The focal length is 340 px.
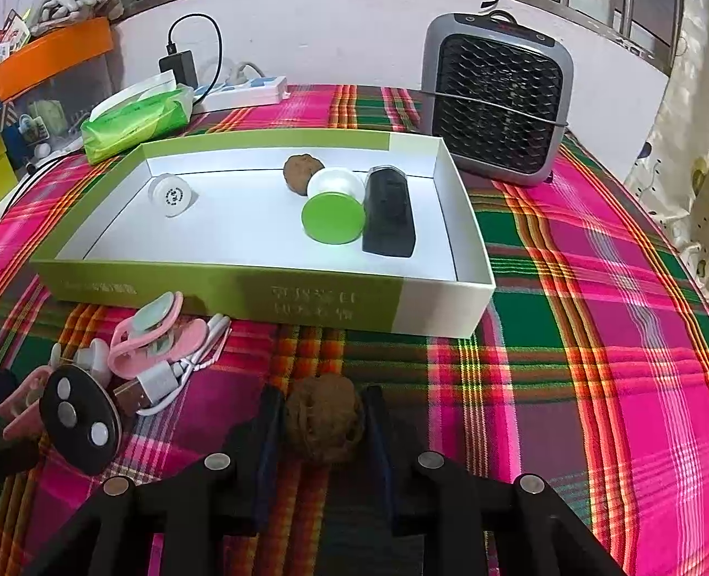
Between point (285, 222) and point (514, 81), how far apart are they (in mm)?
192

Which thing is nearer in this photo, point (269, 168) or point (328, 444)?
point (328, 444)

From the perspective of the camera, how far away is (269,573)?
8.0 cm

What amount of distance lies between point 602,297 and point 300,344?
18.5 centimetres

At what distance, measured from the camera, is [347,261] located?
0.584 feet

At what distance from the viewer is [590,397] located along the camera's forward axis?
128 millimetres

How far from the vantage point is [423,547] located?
89 mm

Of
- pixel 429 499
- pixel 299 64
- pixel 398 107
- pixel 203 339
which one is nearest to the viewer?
pixel 429 499

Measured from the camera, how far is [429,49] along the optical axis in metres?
0.205

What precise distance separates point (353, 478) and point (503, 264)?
0.469 feet

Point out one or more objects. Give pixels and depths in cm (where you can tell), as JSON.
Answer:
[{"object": "green tissue pack", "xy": [136, 120], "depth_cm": 29.4}, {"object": "brown fuzzy ball", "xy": [323, 424], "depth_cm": 9.7}, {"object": "curtain", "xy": [708, 162]}, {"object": "grey heater", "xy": [497, 107], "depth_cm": 20.8}, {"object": "power strip", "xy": [243, 91], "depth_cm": 36.9}, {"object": "black block", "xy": [388, 210], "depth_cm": 17.6}]

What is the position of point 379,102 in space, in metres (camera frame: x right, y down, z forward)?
(0.038, -0.242, 0.397)

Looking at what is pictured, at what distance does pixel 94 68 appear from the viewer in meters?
0.377

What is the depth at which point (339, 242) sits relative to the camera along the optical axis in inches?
7.28

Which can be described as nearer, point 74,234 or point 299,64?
point 74,234

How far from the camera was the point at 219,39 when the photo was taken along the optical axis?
423 mm

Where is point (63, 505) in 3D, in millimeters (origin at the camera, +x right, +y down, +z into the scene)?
(-119, 89, 79)

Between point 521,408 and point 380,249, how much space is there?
0.106 meters
